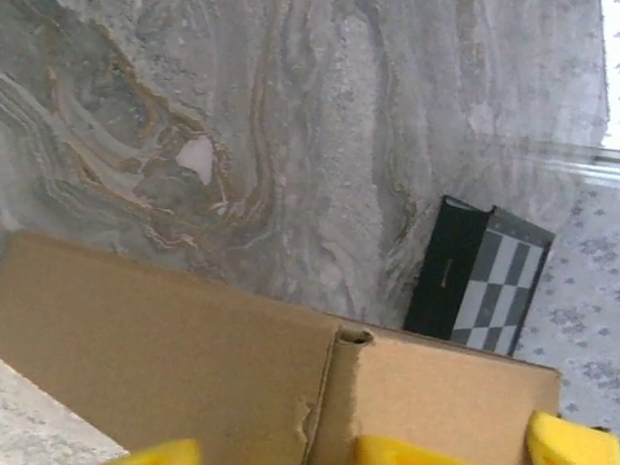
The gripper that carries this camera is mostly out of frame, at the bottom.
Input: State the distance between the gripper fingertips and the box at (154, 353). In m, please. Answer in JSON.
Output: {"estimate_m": 0.037}
